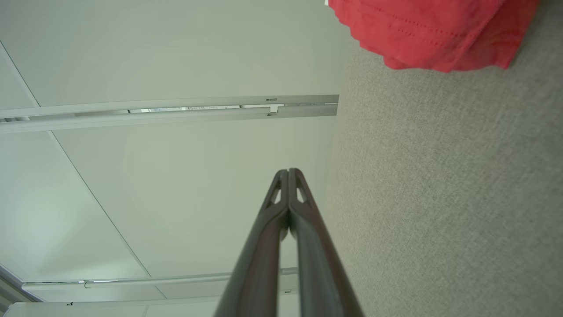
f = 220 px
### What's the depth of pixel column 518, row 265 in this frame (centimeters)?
10.9 cm, roughly.

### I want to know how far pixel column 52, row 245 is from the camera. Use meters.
Close to 1.010 m.

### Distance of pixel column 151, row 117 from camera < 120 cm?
Yep

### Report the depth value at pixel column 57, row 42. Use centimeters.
That's 54.9 cm.

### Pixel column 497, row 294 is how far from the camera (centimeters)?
It's 12.1 cm away.

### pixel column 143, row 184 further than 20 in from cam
Yep

